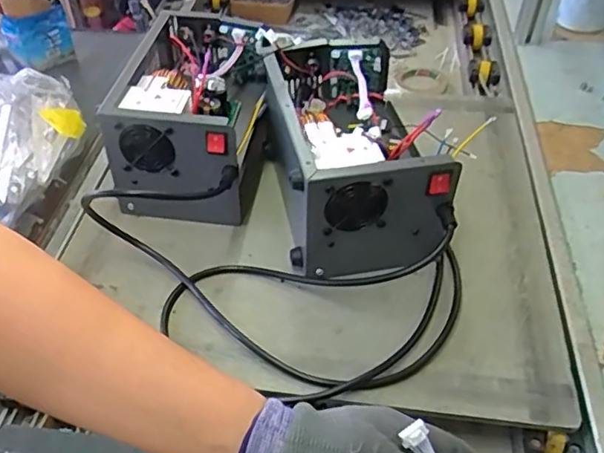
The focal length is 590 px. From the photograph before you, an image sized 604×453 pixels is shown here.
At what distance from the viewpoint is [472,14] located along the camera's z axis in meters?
1.280

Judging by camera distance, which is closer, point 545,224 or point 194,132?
point 194,132

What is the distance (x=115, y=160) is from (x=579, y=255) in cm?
57.6

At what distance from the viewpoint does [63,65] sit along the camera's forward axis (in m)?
1.063

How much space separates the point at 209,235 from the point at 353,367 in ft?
0.870

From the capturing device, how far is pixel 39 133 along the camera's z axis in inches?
30.89

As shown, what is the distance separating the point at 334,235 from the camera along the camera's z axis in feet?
2.200

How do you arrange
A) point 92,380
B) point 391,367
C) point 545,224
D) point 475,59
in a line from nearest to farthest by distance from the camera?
point 92,380
point 391,367
point 545,224
point 475,59

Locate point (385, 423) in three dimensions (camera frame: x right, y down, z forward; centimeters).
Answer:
(4.9, 11.7, 34.7)

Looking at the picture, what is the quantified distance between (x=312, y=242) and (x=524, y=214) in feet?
0.985

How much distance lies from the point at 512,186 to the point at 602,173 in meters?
0.145

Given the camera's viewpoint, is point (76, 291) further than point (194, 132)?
No

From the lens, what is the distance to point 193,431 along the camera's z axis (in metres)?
0.326

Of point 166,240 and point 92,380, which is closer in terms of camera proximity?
point 92,380

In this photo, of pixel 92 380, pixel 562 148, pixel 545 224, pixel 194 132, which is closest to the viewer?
pixel 92 380

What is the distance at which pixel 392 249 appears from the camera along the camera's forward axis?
2.299ft

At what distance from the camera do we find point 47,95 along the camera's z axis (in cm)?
85.8

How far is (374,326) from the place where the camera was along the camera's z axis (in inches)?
25.88

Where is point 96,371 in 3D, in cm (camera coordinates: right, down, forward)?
(-11.4, 8.1, 31.9)

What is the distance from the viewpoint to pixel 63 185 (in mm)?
807

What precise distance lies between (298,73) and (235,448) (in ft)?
1.948

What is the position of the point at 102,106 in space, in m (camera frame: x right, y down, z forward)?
(-0.234, -0.139, 0.693)

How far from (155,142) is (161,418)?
1.465ft
